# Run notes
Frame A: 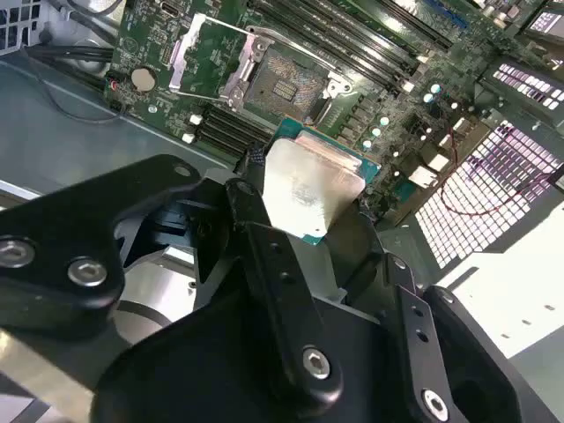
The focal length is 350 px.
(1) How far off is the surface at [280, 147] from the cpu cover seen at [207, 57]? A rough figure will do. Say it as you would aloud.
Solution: twenty centimetres
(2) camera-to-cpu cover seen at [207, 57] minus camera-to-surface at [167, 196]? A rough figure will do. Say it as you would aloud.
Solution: twenty centimetres
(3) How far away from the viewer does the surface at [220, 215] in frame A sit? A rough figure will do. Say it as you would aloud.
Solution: eleven centimetres
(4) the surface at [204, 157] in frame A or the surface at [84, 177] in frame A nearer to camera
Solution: the surface at [84, 177] in frame A
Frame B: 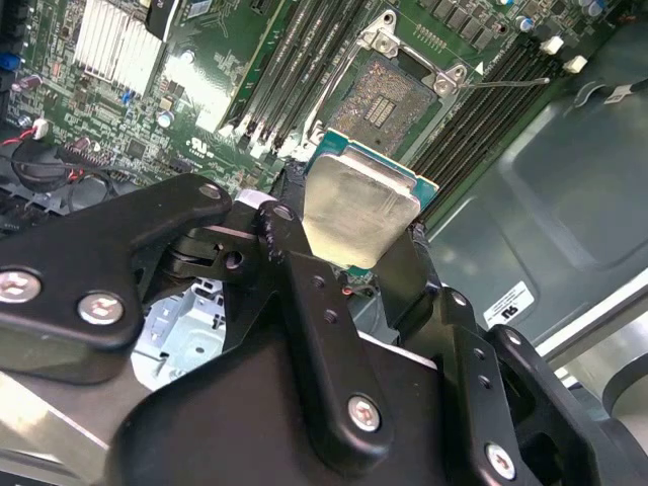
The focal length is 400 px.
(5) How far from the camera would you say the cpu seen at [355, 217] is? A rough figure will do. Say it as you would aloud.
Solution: fifteen centimetres
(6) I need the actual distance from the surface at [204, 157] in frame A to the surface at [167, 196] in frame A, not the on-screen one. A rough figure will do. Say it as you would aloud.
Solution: twenty-six centimetres
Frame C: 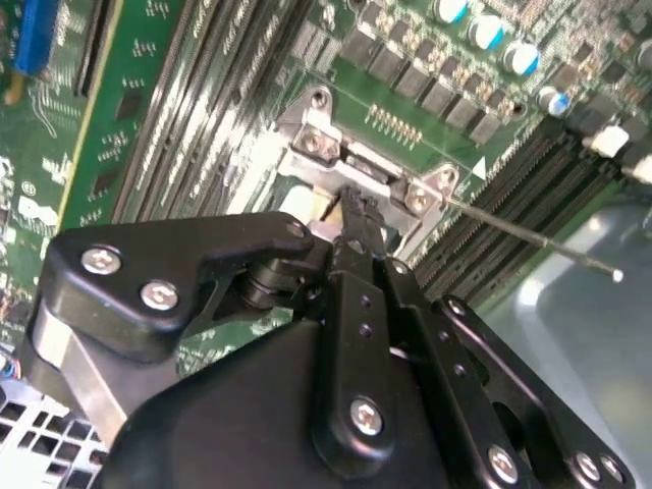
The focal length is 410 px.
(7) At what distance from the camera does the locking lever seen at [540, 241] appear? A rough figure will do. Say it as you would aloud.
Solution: seventeen centimetres
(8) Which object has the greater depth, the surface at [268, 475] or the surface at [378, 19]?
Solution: the surface at [378, 19]
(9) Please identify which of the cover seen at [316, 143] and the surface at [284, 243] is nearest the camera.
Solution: the surface at [284, 243]
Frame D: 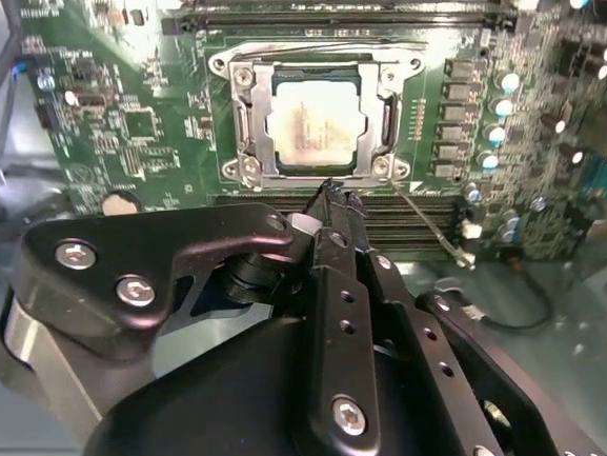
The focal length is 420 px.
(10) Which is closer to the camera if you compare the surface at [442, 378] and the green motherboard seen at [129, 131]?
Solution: the surface at [442, 378]
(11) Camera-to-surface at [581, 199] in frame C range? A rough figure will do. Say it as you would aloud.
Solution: sixteen centimetres
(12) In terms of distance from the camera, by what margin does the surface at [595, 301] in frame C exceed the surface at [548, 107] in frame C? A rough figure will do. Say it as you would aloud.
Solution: two centimetres
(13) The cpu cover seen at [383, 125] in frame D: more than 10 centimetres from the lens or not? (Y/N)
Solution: Y
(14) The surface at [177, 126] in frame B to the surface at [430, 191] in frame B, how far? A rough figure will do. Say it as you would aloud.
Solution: twenty centimetres
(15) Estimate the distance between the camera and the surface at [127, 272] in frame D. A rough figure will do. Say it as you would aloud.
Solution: seven centimetres
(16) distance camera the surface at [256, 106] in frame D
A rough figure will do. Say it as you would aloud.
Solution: twenty-one centimetres
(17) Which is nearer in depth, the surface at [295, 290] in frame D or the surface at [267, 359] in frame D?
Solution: the surface at [267, 359] in frame D
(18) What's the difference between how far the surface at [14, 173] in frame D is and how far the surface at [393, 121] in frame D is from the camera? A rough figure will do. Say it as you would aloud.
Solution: four centimetres
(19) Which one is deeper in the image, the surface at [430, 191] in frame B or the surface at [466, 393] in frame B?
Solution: the surface at [430, 191] in frame B
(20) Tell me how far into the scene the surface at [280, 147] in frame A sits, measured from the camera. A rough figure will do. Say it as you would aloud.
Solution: fourteen centimetres
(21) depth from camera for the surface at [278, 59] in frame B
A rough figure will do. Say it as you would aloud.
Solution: twenty-five centimetres
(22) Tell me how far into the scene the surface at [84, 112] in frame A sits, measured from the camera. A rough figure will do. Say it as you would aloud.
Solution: thirty centimetres
